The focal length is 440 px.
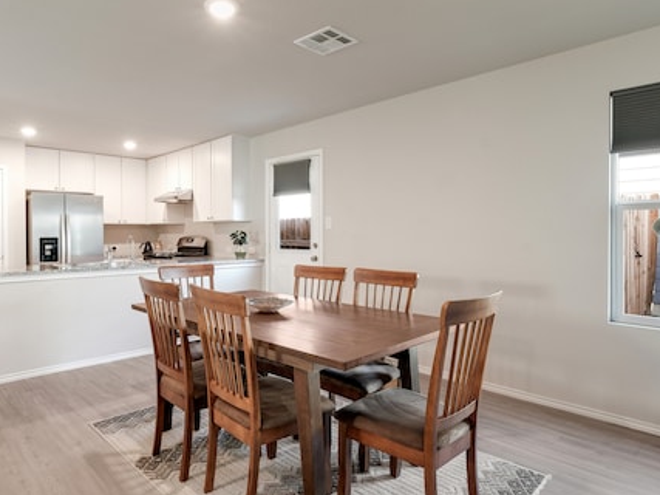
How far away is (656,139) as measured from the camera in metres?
2.91

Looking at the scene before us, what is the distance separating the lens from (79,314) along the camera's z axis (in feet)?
12.4

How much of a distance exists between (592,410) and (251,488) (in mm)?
2398

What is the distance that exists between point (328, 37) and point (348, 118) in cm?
170

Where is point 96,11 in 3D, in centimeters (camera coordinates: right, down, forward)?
(-125, -126, 219)

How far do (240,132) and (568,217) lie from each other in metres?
3.47

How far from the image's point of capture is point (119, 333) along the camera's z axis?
4.06 meters

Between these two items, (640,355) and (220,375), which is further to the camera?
(640,355)

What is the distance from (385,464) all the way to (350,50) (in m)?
2.49

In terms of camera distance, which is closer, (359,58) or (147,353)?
(359,58)

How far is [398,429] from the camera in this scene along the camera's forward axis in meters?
1.78

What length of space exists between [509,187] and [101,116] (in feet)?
12.3

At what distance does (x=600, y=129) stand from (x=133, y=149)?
17.0 feet

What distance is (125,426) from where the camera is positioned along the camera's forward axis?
2673 mm

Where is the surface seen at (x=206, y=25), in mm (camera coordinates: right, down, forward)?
(-717, -1273, 2443)

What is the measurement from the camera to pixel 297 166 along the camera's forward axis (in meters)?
4.93

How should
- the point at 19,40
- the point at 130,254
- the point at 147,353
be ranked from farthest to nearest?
the point at 130,254 > the point at 147,353 > the point at 19,40

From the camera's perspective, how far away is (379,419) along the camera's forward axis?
1.84 m

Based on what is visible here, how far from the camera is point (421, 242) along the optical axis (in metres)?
3.91

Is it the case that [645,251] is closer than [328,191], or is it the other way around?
[645,251]

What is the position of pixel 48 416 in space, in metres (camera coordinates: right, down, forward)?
(-1.88, 1.13, 2.75)

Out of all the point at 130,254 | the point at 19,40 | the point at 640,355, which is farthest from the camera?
the point at 130,254

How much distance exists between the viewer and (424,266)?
3893 millimetres
